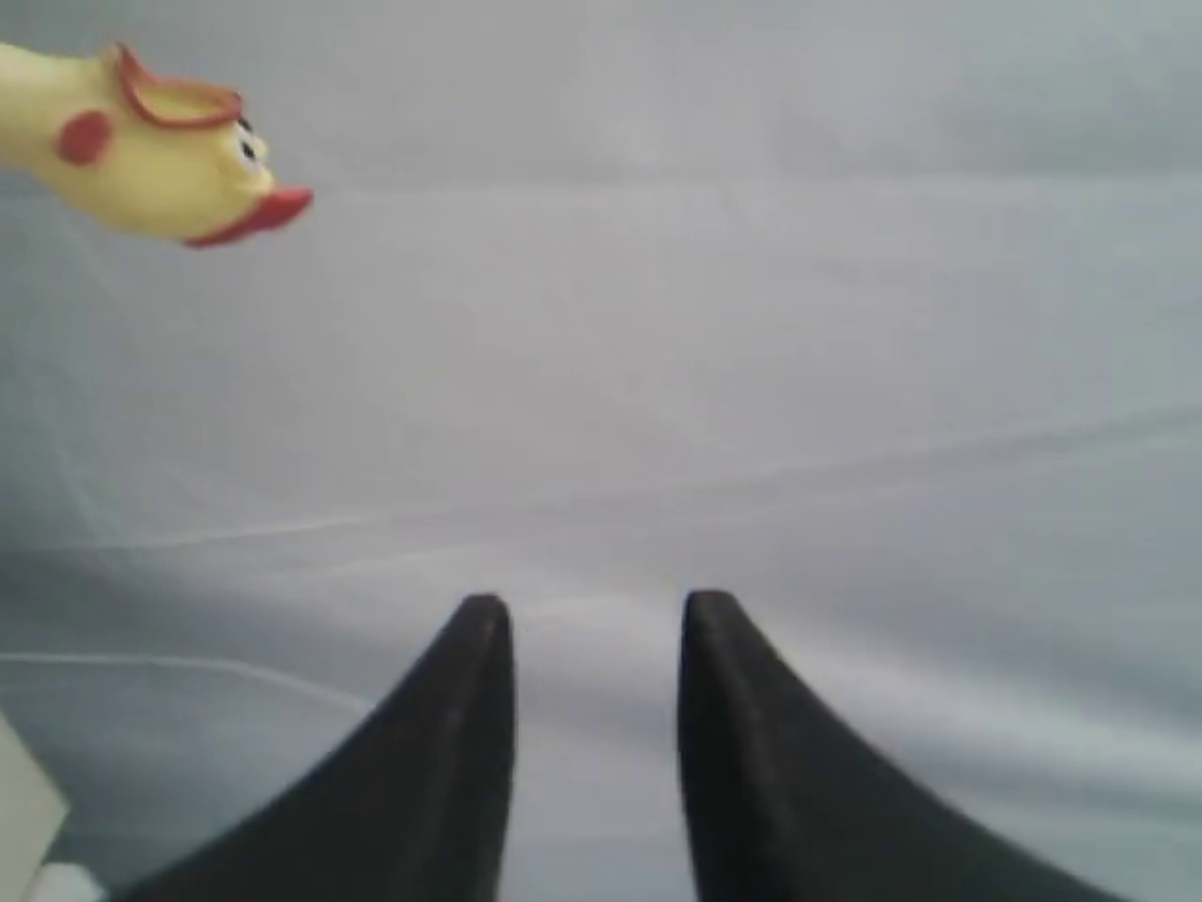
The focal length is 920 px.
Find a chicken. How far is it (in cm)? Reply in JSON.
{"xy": [160, 158], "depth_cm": 25.6}
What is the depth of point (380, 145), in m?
0.43
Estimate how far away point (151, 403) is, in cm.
52.5
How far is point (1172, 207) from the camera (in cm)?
40.7
